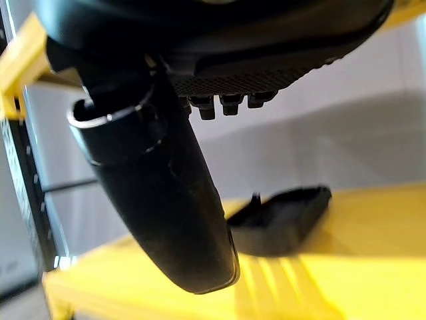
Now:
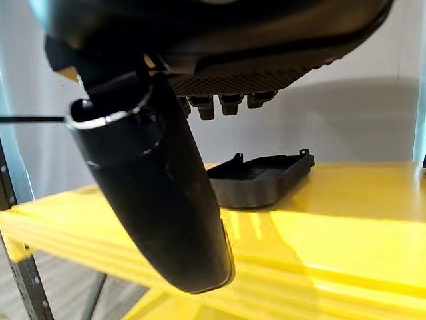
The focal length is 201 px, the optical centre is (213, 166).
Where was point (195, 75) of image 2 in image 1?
on the gripper
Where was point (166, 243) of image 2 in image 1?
on the gripper
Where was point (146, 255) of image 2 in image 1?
on the gripper
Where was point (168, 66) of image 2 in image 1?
on the gripper
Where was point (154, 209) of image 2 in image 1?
on the gripper
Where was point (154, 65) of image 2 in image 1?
on the gripper
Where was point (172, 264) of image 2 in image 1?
on the gripper
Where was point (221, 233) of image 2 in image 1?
on the gripper
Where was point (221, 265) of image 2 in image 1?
on the gripper
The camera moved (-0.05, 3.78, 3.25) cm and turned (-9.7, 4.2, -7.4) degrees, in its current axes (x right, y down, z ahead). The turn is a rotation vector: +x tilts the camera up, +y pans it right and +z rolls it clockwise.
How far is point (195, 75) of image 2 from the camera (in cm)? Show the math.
Match in image 1: it moves with the camera, so can't triangulate
Depth ≈ 6.6 cm
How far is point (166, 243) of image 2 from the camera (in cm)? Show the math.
Match in image 1: it moves with the camera, so can't triangulate
Depth ≈ 6.9 cm
